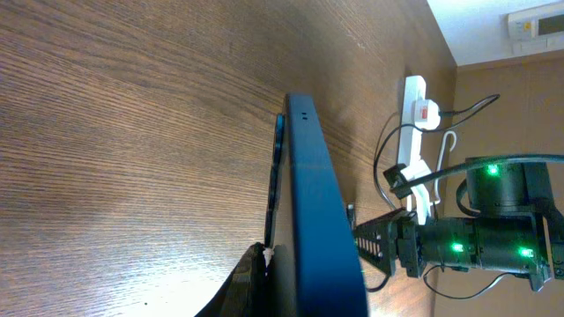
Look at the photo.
Is the point at <526, 222> farther from the camera than the point at <550, 291>? True or false?
false
is the point at <48, 219> nearer to camera compared to the point at <261, 55>
True or false?
true
How far back from the lens is the point at <476, 129>? (in cm)
85.4 cm
How far back from the lens is the point at <76, 67>? (in cm)
16.8 cm
What's the camera depth reading for the point at <75, 107>? (in cm)
16.9 cm
